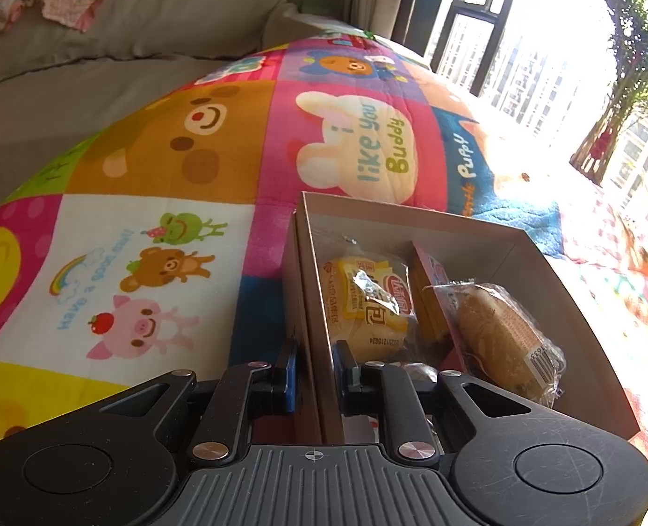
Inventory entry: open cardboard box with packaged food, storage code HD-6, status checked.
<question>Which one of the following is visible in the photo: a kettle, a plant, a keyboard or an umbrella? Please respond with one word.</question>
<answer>Plant</answer>
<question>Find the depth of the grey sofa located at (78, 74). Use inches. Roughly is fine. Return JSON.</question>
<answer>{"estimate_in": 29}</answer>
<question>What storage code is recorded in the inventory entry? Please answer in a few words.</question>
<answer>HD-6</answer>
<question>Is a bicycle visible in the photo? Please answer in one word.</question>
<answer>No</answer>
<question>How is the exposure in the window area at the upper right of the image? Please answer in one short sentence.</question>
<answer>The window area is very bright and partly overexposed.</answer>
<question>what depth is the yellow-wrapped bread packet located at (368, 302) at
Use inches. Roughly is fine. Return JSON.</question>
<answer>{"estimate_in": 8}</answer>
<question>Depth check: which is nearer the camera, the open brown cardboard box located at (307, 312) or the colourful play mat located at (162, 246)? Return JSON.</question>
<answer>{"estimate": "open brown cardboard box"}</answer>
